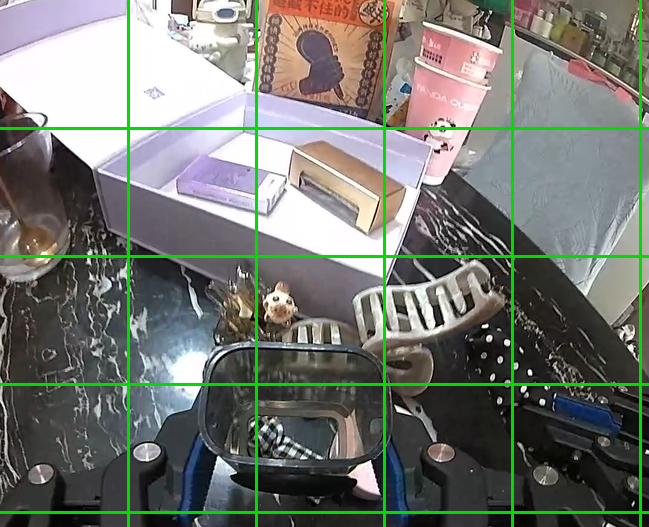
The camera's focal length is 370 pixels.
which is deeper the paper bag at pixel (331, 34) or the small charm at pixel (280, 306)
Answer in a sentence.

The paper bag lies farther out.

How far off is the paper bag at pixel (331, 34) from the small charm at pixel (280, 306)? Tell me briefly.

~32.1 cm

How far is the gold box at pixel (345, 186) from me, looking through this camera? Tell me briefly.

29.8 cm, roughly.

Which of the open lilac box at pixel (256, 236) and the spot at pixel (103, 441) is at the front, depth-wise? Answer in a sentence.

The closer one is the spot at pixel (103, 441).

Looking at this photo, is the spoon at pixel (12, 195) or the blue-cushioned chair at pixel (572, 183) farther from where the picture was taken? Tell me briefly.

The blue-cushioned chair, by depth.

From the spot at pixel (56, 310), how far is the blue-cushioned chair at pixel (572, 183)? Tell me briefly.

94.8 cm or so.

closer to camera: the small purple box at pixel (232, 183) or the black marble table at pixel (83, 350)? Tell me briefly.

the black marble table

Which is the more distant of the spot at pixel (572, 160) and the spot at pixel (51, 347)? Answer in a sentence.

The spot at pixel (572, 160), it's more distant.

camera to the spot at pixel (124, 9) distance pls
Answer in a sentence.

It's about 34.3 cm away.

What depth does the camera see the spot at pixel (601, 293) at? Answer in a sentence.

The depth is 130.7 cm.

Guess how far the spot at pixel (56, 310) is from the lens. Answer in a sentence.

The depth is 20.0 cm.

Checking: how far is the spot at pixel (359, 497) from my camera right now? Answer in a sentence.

Its depth is about 15.8 cm.

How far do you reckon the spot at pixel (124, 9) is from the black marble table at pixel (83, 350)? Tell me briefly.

Best guess: 43.7 cm.

